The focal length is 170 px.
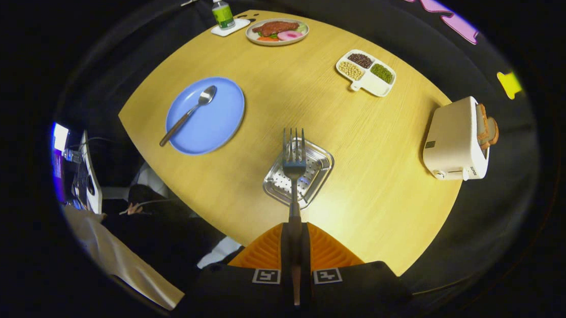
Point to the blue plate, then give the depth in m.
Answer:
(222, 122), 0.333 m

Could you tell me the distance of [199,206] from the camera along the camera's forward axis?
1.004 ft

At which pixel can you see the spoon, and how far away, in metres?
(188,114), 0.325 metres

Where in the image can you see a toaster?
(455, 143)

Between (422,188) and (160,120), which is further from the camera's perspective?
(160,120)

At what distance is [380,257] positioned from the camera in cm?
26.4

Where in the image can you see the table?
(373, 184)

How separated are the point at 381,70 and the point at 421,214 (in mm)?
443

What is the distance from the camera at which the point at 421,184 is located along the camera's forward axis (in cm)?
29.0

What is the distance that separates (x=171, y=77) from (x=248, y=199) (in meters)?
0.48

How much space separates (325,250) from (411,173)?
339 mm

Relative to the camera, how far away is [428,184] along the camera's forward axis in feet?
0.95

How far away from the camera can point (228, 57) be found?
37.5 centimetres

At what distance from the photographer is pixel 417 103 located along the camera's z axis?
1.068 ft

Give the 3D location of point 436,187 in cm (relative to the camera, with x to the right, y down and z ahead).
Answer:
(39.2, 8.5, 28.4)

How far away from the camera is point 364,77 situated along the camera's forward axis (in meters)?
0.33

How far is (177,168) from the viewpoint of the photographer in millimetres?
323

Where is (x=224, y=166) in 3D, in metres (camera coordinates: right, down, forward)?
(-0.118, 0.017, 0.320)

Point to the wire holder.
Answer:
(299, 174)

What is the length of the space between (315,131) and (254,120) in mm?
129

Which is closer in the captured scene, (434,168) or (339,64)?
(434,168)

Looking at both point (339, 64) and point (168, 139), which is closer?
point (168, 139)
